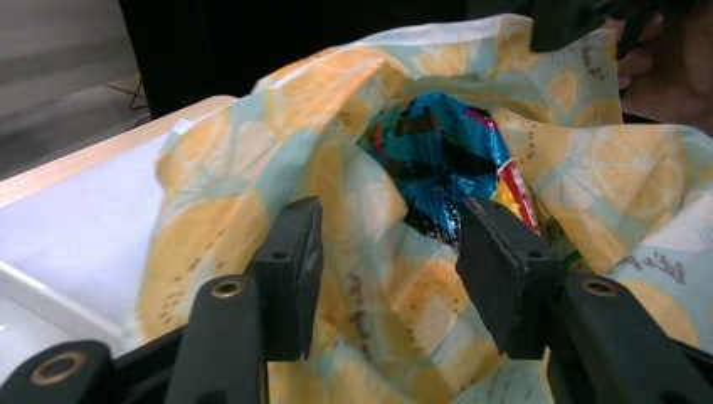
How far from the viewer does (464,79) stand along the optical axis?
17.2 cm

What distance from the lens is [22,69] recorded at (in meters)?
1.225

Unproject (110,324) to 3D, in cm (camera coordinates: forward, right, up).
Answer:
(20.3, -13.8, -6.8)

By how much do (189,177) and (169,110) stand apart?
147.6cm

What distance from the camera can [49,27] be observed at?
1256mm

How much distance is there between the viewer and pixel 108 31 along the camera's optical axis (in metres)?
1.449

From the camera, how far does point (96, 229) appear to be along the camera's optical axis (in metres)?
0.305

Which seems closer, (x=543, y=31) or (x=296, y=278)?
(x=296, y=278)

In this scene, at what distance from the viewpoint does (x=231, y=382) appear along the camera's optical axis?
0.151 feet

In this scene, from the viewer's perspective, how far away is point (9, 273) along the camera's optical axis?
22.1cm

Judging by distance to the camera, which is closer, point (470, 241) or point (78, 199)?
point (470, 241)

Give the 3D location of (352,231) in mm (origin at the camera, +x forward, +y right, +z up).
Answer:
(135, -2, -11)

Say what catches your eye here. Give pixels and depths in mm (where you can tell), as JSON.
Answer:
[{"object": "packet", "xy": [441, 159]}, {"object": "bag", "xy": [227, 234], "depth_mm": 92}]

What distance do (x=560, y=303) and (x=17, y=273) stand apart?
290 millimetres

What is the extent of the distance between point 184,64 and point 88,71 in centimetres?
44.1

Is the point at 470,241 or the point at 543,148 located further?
the point at 543,148

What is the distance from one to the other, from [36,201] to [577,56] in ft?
1.402

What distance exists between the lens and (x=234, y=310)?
6.0cm
